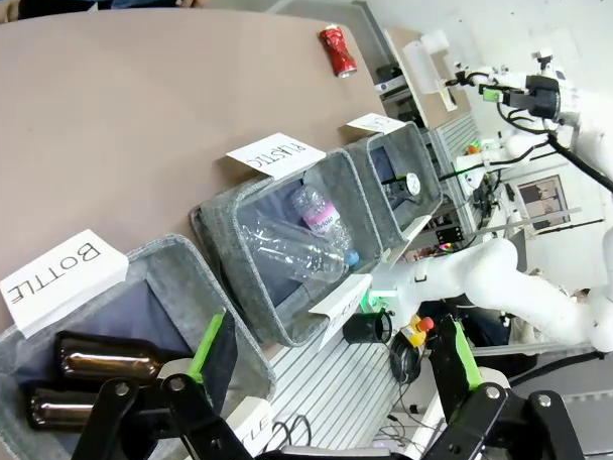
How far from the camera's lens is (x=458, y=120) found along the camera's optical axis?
2.136 meters

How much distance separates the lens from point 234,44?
61.4 centimetres

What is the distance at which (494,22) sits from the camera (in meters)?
2.487

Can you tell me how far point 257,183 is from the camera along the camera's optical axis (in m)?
0.465

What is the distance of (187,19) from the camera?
1.771 feet

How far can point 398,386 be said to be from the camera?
1.046m

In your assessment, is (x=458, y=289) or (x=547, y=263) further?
(x=547, y=263)

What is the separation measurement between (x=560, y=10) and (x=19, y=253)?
347.8cm

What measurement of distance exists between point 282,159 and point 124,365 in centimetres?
35.0

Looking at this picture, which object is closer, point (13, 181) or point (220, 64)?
point (13, 181)

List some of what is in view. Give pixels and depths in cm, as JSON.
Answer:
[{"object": "red can", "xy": [338, 50], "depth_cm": 80.8}]

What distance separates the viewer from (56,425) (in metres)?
0.273

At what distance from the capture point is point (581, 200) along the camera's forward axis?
2484 millimetres

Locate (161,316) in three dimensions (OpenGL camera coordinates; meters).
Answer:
(-0.183, -0.108, -0.429)

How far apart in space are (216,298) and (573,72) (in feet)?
10.601

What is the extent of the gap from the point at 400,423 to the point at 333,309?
0.722 meters

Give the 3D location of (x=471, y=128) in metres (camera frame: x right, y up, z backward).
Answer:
(1.165, 0.722, -2.349)

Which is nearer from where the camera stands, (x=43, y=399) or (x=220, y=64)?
(x=43, y=399)
